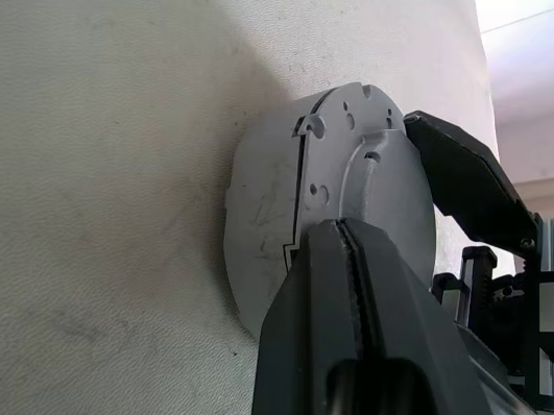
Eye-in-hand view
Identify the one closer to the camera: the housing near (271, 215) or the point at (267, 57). housing near (271, 215)
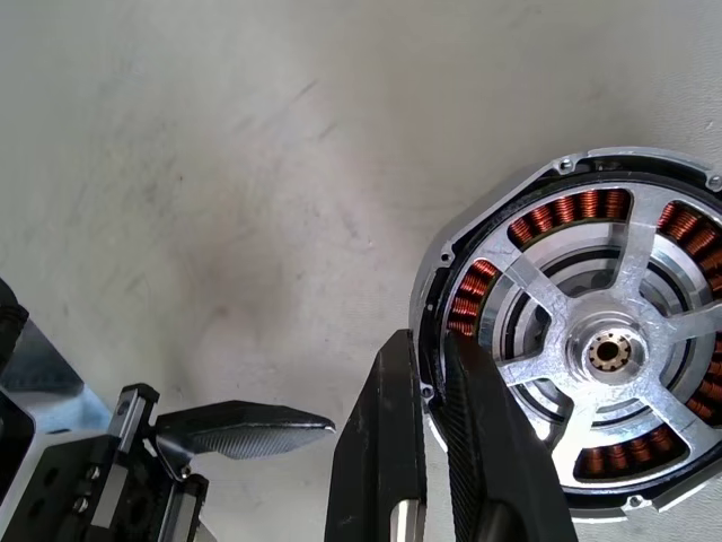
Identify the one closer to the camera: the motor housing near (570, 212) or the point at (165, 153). motor housing near (570, 212)
